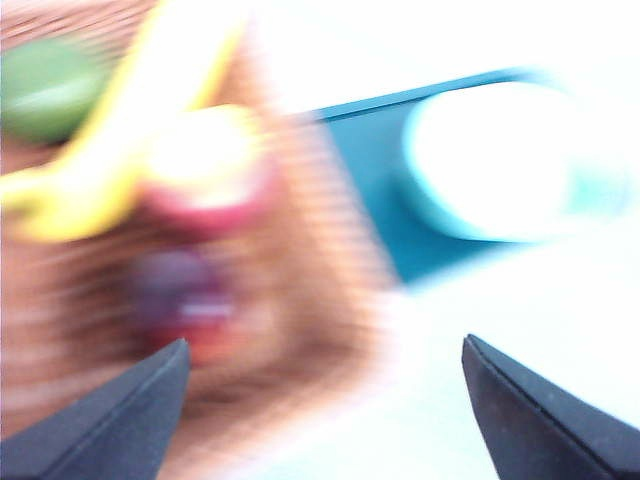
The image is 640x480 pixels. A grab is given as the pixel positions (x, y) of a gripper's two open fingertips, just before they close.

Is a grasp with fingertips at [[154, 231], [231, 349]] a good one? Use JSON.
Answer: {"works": false, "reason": "blocked"}

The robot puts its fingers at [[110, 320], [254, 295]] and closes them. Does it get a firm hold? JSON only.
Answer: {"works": true}

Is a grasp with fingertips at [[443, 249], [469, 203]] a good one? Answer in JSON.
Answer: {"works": true}

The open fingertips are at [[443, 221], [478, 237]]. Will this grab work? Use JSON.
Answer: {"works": false, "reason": "too_narrow"}

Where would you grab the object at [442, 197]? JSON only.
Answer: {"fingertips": [[414, 231], [487, 212]]}

